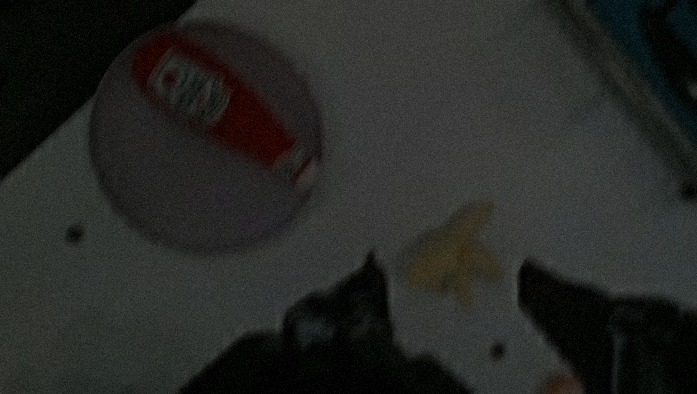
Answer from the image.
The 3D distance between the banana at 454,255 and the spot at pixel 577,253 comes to 143 mm.
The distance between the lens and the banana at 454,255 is 573 mm.
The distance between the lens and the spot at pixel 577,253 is 582 mm.
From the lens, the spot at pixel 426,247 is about 567 mm away.
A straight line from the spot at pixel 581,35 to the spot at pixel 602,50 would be 29 mm long.
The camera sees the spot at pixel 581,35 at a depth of 567 mm.
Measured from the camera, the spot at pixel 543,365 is 582 mm away.
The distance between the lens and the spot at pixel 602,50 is 559 mm.
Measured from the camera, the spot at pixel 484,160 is 571 mm away.
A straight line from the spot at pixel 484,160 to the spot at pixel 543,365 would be 246 mm long.
